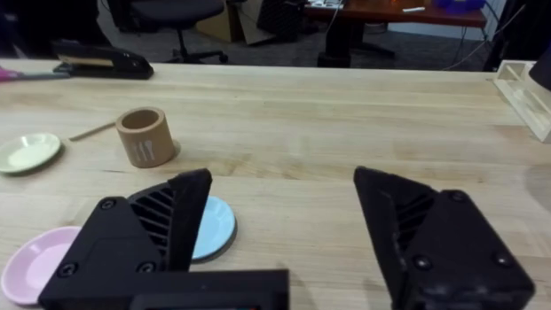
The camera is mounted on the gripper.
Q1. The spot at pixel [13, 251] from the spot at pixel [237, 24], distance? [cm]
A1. 293 cm

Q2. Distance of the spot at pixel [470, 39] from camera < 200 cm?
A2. no

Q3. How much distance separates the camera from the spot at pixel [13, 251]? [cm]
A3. 33 cm

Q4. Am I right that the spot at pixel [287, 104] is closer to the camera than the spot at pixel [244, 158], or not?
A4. no

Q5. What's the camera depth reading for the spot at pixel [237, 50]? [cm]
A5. 289 cm

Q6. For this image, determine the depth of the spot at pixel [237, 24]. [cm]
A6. 296 cm

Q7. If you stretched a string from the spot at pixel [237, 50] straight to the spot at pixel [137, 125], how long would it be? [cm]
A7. 263 cm

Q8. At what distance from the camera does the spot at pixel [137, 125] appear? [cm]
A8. 42 cm

